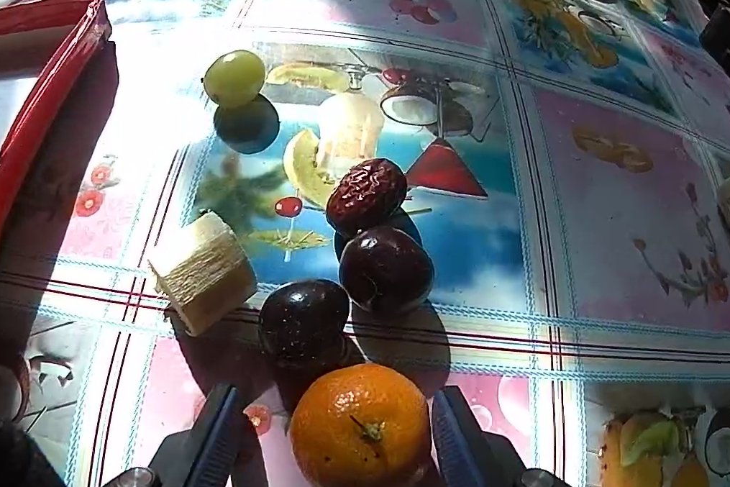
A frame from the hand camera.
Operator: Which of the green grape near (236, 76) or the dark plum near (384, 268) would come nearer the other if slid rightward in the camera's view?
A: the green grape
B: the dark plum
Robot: A
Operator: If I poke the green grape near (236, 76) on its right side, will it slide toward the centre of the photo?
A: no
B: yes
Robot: A
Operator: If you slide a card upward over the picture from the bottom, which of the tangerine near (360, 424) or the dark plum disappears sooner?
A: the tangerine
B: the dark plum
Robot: A
